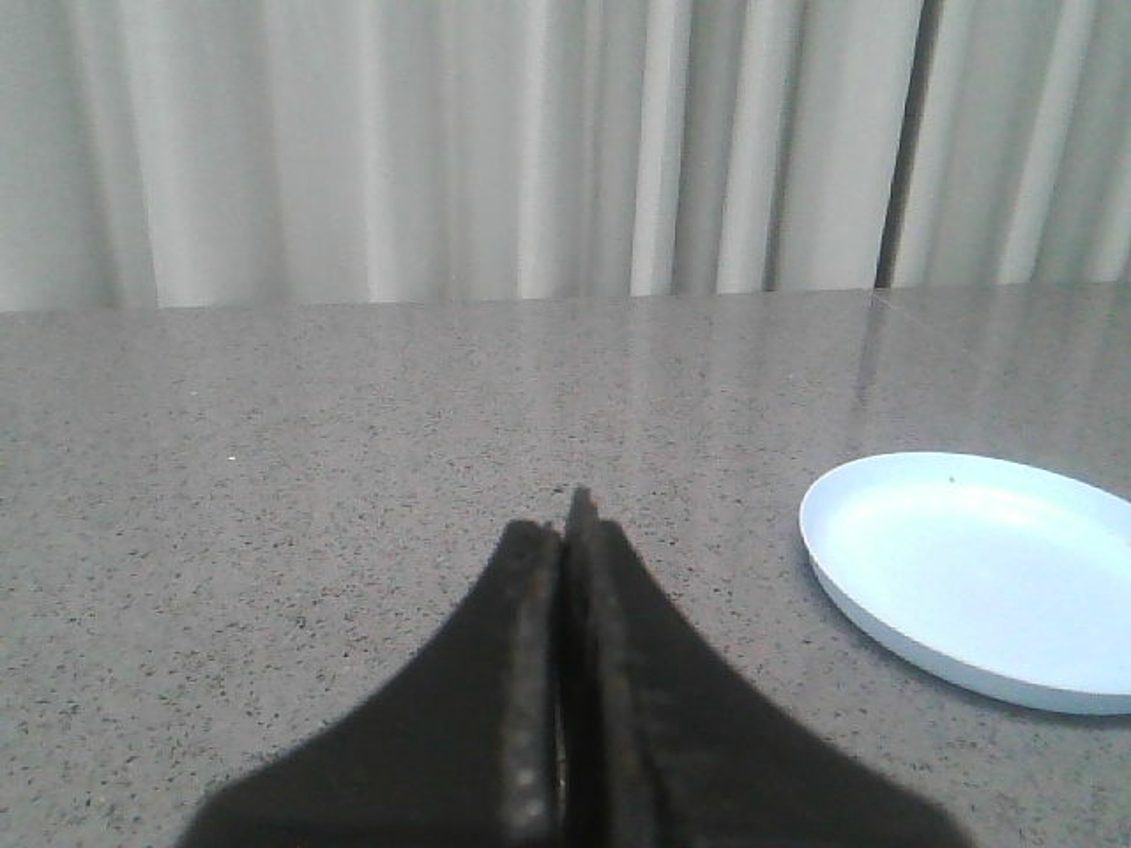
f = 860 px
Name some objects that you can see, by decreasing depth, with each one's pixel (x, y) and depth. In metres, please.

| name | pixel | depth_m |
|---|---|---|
| white curtain | [154, 152] | 0.701 |
| white plate | [1001, 580] | 0.404 |

